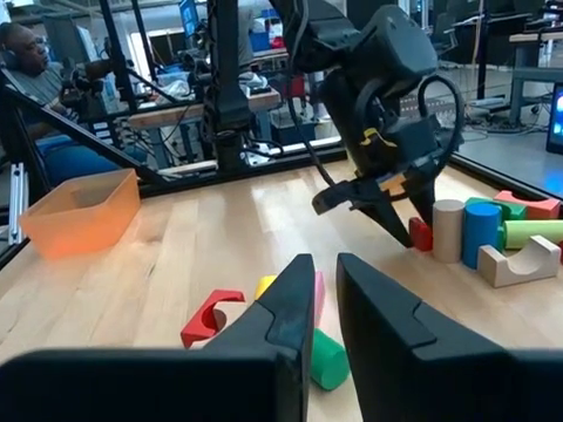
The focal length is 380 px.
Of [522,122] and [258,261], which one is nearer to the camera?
[258,261]

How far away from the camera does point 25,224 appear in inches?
20.53

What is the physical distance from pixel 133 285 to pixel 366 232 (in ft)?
0.949

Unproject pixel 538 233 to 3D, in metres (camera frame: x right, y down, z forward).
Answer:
(0.256, 0.023, 0.378)

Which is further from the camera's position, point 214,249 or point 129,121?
point 129,121

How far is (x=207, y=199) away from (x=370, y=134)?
1.236ft

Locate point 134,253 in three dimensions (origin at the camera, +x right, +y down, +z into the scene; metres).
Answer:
(-0.202, 0.059, 0.530)

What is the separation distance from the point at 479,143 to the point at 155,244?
3.467m

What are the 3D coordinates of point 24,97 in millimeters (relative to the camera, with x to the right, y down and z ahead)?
(-426, -187, 635)

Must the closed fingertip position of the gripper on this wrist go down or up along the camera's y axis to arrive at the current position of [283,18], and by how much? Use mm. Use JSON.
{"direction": "up", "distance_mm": 244}

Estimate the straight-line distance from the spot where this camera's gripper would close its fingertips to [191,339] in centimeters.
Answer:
23.3

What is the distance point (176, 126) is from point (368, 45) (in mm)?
1775

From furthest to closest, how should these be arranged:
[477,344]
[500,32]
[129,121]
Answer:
[500,32] → [129,121] → [477,344]

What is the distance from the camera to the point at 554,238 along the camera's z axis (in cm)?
37.2

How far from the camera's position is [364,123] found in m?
0.395

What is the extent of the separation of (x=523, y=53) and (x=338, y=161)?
3.563m

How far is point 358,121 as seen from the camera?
0.397 m

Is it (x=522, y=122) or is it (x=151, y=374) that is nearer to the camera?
(x=151, y=374)

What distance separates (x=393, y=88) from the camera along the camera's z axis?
37.0 cm

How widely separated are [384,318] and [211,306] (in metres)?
0.285

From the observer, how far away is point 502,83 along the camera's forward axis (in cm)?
383.0

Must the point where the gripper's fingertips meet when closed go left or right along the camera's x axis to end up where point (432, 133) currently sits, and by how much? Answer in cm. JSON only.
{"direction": "right", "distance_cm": 13.2}

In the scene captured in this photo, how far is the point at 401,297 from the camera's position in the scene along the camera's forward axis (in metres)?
0.078

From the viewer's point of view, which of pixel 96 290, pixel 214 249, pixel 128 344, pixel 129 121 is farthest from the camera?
pixel 129 121

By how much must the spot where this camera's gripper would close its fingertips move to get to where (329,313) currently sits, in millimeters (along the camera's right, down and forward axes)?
(32, 76, 244)

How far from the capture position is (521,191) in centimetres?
48.7

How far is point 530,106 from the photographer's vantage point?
358.6cm
